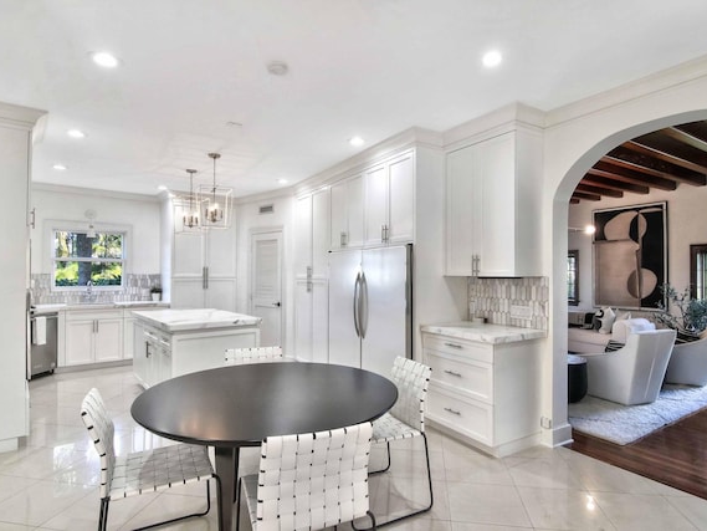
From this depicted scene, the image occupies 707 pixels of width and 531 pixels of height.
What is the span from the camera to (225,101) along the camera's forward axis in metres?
3.04

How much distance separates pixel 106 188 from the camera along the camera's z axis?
6184 millimetres

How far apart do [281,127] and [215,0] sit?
1.66 meters

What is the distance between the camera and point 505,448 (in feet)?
9.92

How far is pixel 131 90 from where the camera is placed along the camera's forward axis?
287 centimetres

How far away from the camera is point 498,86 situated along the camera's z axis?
277cm

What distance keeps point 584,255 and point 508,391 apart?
617 centimetres

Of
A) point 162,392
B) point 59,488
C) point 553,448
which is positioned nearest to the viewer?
point 162,392

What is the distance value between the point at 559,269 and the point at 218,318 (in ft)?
10.1

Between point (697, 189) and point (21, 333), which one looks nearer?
point (21, 333)

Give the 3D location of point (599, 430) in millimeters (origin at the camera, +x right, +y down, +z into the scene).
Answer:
(2072, 1392, 3428)

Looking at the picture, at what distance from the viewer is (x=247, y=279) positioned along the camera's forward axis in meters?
6.70

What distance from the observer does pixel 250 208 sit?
6.68 m

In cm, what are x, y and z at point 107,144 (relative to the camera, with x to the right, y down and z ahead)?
(-242, -119, 410)

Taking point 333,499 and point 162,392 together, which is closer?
point 333,499

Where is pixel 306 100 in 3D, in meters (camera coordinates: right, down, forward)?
(-0.34, -1.20, 3.00)

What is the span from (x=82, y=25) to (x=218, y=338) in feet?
8.55

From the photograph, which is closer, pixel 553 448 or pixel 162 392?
pixel 162 392

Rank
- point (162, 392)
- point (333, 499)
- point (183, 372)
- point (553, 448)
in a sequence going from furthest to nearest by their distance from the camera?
1. point (183, 372)
2. point (553, 448)
3. point (162, 392)
4. point (333, 499)

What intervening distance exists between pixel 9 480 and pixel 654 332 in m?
5.42

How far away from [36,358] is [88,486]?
3.40m

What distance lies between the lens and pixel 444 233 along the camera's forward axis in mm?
3728

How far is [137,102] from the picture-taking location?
10.1ft
